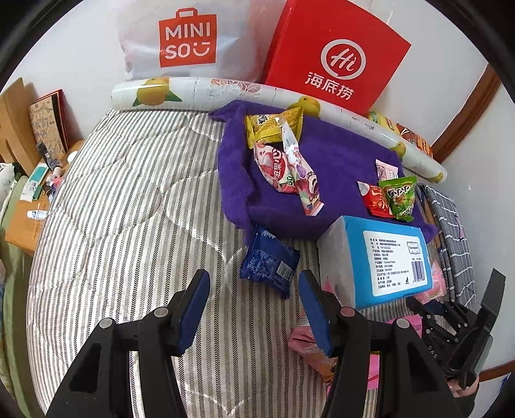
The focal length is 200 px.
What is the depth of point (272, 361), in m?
0.150
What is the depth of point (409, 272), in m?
0.162
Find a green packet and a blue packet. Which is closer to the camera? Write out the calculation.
Green packet: at (399, 190), depth ≈ 25.5 cm
Blue packet: at (270, 263), depth ≈ 16.9 cm
Comparison: 16.9 < 25.5
Answer: blue packet
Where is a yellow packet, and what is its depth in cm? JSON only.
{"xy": [263, 129], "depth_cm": 23.7}
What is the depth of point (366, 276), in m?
0.148
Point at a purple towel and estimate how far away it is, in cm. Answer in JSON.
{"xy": [340, 157], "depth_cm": 31.2}
